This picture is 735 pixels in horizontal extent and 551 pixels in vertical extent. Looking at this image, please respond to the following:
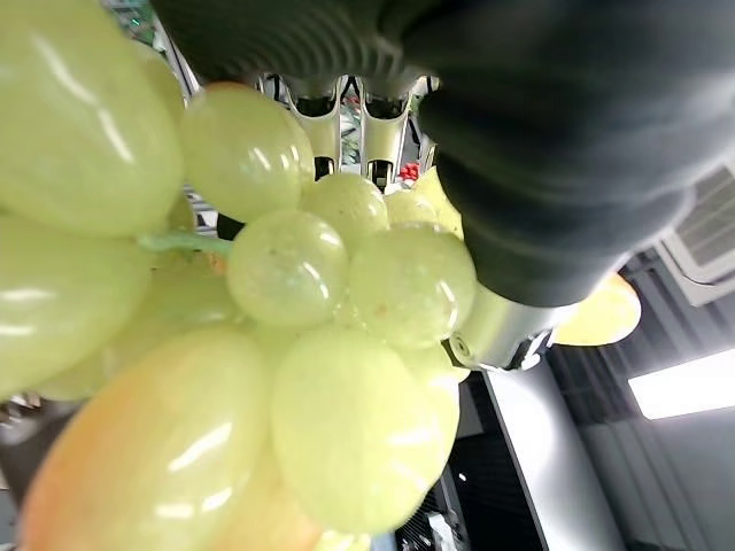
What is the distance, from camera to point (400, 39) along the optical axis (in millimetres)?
62

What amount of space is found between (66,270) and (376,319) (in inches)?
2.18

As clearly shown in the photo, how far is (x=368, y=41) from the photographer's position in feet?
0.23

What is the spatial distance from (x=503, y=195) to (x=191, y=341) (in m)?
0.07

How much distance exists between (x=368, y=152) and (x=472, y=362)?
3.90 inches

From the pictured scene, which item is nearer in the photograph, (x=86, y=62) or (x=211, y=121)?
(x=86, y=62)

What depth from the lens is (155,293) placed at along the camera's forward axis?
0.08 meters

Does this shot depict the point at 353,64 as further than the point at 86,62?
Yes

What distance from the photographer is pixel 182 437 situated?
61mm

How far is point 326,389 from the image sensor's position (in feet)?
0.24

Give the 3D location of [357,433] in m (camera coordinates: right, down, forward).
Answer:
(-0.003, 0.026, 0.069)

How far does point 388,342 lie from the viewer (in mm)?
79

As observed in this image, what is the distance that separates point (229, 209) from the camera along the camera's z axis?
0.264 feet

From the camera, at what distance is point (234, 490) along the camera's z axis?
2.62 inches

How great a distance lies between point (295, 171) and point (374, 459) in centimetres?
6.4

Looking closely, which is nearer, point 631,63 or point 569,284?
point 631,63

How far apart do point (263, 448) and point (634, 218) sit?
0.270 feet

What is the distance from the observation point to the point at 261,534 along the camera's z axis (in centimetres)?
7.2

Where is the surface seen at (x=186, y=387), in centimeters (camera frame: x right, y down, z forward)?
(-3.5, 1.7, 6.6)

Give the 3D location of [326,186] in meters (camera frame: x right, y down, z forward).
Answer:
(-0.013, -0.029, 0.095)
